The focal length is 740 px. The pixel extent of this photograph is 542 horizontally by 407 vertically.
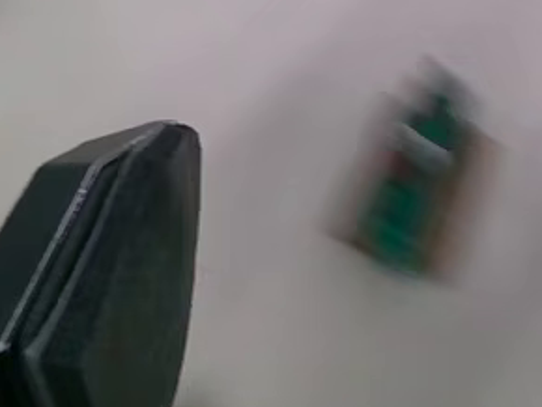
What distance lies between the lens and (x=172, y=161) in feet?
0.280

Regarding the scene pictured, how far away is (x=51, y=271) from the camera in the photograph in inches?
2.58

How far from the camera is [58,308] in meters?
0.064

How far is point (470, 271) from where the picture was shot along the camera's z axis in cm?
14.3

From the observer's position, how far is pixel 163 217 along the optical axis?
82mm

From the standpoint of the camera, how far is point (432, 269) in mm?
143

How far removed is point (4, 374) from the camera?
0.061 meters

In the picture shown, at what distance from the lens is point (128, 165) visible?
0.250 ft
